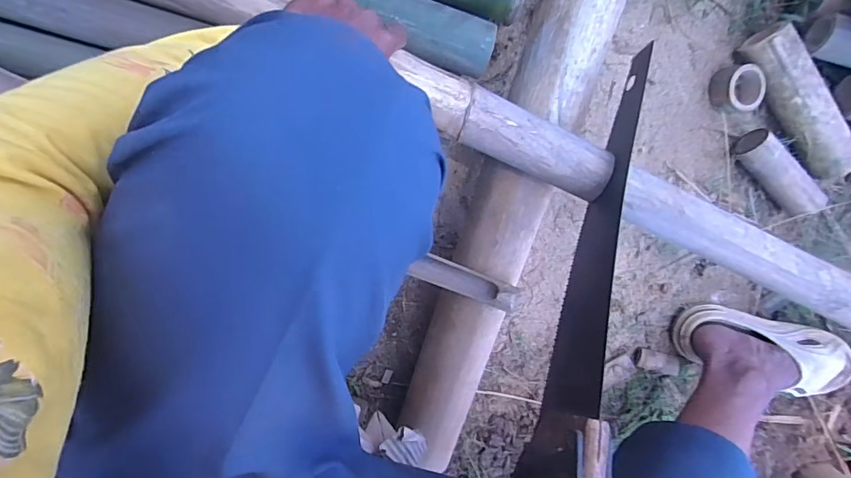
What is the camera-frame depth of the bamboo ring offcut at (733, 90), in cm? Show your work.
Edges: (708, 88), (766, 88)
Physical span across the line of sight: about 8.5 cm
Span in pixels = 766 - 708 = 58 px
Focal length: about 460 px
Distance from the camera = focal length * physical span / span in pixels = 460 * 8.5 / 58 = 67.4 cm
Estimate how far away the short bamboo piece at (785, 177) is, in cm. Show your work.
Edges: (743, 134), (814, 212)
Physical span across the line of sight: about 15.8 cm
Span in pixels = sqrt((814 - 743)^2 + (212 - 134)^2) = 105 px
Distance from the camera = focal length * physical span / span in pixels = 460 * 15.8 / 105 = 69.2 cm
